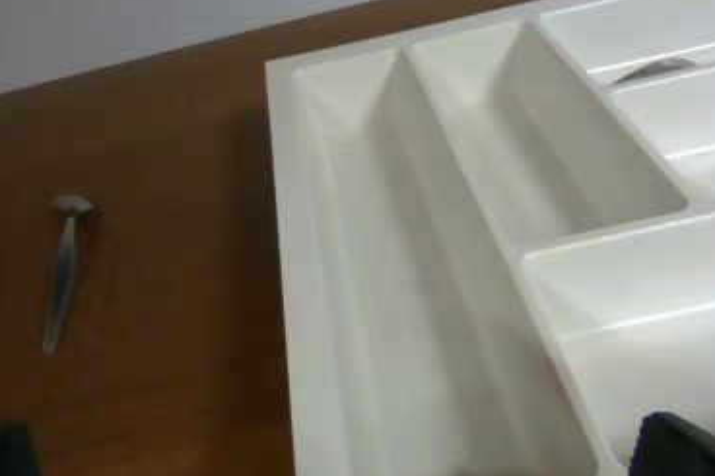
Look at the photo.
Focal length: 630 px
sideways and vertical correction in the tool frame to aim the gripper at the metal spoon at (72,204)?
The gripper should go 18.2cm to the left and 10.2cm down.

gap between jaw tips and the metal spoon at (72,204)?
About 38.0cm straight-line.

